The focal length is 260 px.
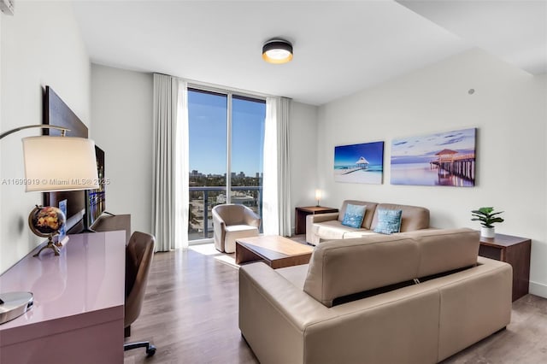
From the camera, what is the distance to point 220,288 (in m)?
2.88

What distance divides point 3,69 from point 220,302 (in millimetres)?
2305

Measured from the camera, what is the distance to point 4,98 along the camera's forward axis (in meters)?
1.17

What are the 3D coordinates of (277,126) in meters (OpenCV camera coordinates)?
(0.08, -1.12, 5.27)

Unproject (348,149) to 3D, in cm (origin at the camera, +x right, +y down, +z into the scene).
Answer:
(144, -62, 500)

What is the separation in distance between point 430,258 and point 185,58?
11.8ft

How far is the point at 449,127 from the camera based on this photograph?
3457 mm

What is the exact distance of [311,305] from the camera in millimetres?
1340

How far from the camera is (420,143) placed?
376cm

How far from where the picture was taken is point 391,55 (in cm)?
335

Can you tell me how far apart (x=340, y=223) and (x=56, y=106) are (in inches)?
158

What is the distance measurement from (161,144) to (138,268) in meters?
2.93

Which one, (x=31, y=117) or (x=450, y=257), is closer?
(x=31, y=117)

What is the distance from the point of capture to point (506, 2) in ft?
5.50

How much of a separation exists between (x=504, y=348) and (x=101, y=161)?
13.4 feet

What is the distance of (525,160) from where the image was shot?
282 centimetres

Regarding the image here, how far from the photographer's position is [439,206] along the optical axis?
359 centimetres

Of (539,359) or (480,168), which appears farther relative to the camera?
(480,168)

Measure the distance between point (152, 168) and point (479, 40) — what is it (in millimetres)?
4257

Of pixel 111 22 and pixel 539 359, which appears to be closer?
pixel 539 359

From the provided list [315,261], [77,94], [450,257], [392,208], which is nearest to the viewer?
[315,261]

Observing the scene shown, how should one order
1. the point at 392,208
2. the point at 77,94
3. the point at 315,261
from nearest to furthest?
the point at 315,261 → the point at 77,94 → the point at 392,208

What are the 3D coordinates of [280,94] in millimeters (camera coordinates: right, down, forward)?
(142, -1710, 5082)
